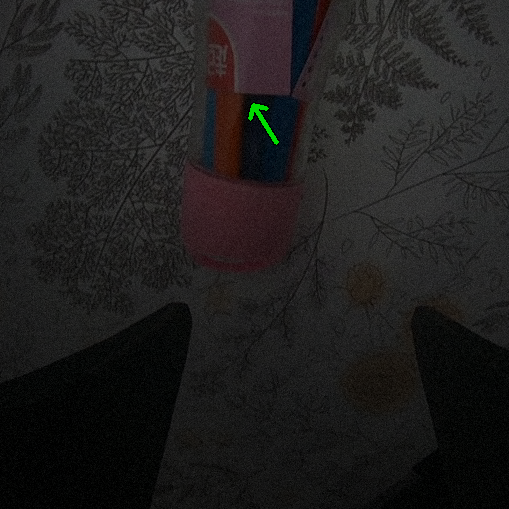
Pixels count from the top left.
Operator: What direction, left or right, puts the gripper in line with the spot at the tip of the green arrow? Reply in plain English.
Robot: Left.
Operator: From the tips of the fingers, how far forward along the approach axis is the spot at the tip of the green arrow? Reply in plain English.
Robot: Looks like 1.7 inches.
